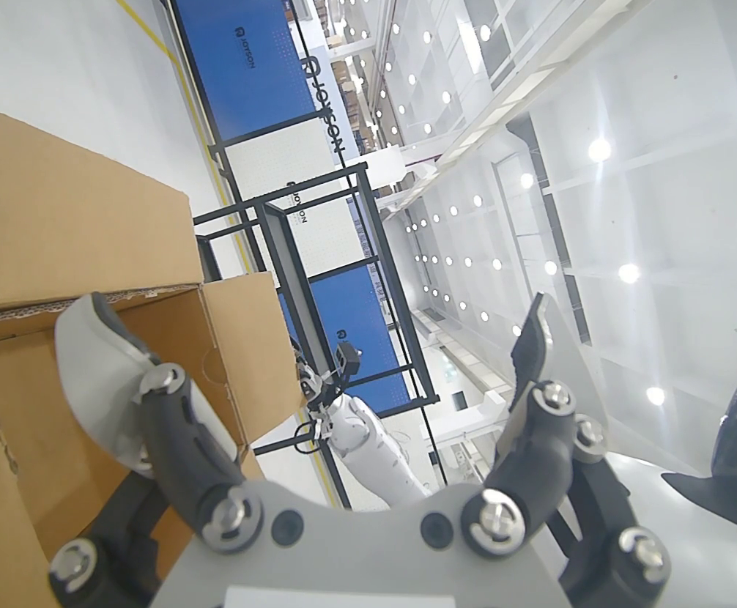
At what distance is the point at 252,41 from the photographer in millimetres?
2840

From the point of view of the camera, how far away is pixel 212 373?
1.567 ft

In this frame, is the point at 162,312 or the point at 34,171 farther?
the point at 162,312

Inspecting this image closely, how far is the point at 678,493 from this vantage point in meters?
0.405

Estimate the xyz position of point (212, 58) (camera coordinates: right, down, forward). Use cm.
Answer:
(-136.8, -213.8, 284.0)

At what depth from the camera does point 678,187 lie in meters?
3.954

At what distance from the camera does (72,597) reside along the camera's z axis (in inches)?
2.45

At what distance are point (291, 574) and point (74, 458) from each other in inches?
18.09

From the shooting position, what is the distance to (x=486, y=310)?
7.132 metres

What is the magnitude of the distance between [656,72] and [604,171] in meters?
1.275

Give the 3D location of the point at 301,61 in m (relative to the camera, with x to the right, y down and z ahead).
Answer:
(-0.591, -2.134, 2.911)

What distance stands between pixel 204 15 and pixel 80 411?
3.954 metres

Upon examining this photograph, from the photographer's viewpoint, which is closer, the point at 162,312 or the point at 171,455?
the point at 171,455

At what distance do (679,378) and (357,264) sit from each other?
14.640 feet

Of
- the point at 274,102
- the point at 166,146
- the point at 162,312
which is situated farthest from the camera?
the point at 274,102

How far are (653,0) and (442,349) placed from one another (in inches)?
237.72

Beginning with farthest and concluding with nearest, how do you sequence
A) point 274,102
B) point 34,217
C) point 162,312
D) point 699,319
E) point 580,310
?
point 580,310 → point 699,319 → point 274,102 → point 162,312 → point 34,217

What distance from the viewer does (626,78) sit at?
4.112m

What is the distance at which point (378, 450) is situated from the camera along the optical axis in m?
0.767

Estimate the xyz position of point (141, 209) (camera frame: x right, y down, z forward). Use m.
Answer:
(-0.222, -0.091, 0.328)

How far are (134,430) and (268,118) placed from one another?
3.460 meters

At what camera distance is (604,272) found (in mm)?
5025

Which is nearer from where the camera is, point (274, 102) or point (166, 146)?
point (166, 146)
